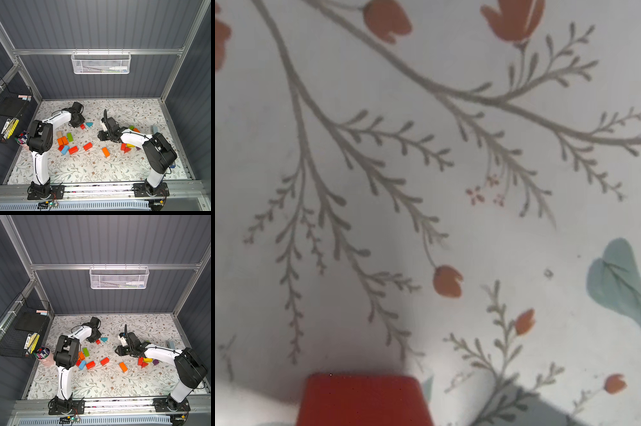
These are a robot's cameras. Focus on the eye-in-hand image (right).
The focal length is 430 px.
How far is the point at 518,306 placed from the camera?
12.6 centimetres

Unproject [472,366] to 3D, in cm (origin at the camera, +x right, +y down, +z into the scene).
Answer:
(1.1, 4.0, 12.3)

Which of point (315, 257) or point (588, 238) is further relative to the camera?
point (588, 238)

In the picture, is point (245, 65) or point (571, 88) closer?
point (245, 65)

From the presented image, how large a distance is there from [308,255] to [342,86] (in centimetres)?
3.7

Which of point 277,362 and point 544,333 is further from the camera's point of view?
point 544,333

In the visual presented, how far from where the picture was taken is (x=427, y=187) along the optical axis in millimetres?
108

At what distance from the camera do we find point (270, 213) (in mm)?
93

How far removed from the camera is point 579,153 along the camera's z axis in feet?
0.407

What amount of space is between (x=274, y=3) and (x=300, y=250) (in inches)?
1.98

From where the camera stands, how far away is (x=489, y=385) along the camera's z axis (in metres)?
0.127

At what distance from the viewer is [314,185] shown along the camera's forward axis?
96 millimetres

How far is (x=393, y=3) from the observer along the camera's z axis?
9.6 centimetres

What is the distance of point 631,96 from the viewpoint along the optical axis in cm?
12.7

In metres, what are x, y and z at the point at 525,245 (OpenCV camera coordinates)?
(0.025, 0.008, 0.123)

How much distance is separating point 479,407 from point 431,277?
4.1cm

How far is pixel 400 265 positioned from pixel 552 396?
6.6 cm

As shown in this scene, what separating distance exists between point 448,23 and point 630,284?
91 mm

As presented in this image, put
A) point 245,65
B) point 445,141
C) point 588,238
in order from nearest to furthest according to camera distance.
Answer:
point 245,65, point 445,141, point 588,238

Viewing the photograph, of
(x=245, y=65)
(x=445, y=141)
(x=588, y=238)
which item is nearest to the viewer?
(x=245, y=65)

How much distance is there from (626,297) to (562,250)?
29mm

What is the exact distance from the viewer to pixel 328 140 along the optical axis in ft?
0.315

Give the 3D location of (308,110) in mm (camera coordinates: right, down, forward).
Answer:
(-27, -21, 93)
